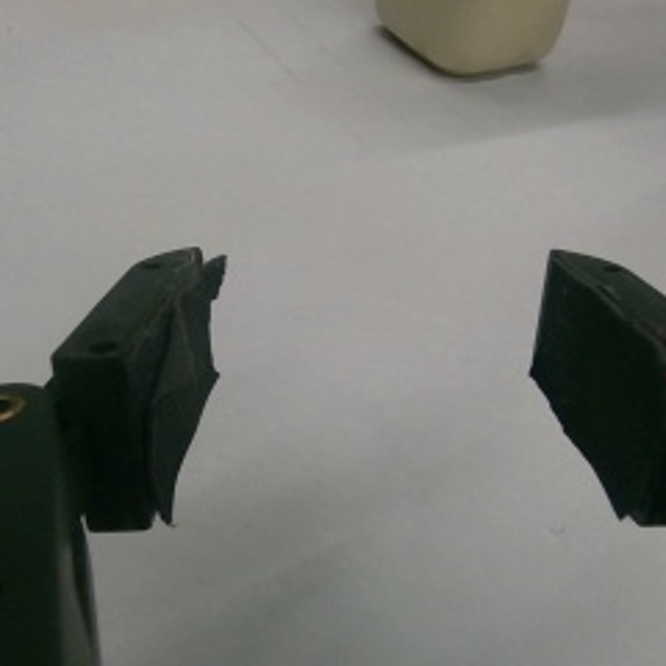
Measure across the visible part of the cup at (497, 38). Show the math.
Actual size ≈ 8.2 cm
Edges: (398, 38), (556, 38)
Size in pixels = 556 - 398 = 158 px
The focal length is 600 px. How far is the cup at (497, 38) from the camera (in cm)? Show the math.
Depth = focal length * actual size / size in pixels = 600 * 8.2 / 158 = 31.1 cm
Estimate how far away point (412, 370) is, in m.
0.176
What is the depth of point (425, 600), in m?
0.133
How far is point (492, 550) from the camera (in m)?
0.143
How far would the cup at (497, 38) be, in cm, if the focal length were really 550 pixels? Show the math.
Depth = focal length * actual size / size in pixels = 550 * 8.2 / 158 = 28.5 cm
